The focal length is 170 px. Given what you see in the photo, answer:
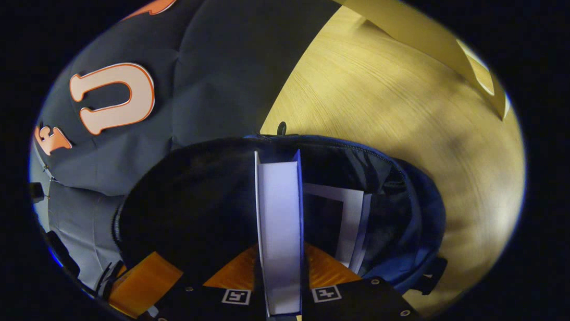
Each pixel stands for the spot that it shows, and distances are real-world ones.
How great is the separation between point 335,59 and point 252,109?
348 millimetres

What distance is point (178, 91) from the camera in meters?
0.37

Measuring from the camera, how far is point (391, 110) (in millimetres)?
189

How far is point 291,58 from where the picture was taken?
0.39m

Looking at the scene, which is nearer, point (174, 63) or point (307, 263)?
point (307, 263)

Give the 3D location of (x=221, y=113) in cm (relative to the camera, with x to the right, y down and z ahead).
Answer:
(-20.9, -18.1, 51.1)

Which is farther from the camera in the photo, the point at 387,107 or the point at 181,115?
the point at 181,115

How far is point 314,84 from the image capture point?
0.34 meters

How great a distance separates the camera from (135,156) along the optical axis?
1.514 ft

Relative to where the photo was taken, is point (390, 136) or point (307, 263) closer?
point (307, 263)

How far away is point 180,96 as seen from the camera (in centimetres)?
38.7

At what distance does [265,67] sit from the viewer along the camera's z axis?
0.39 metres

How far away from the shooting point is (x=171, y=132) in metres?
0.49

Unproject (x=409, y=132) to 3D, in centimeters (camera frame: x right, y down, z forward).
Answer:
(15.8, -4.3, 16.6)

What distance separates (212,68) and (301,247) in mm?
463

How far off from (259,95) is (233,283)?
53.1cm

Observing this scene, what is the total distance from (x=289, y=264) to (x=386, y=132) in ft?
0.70
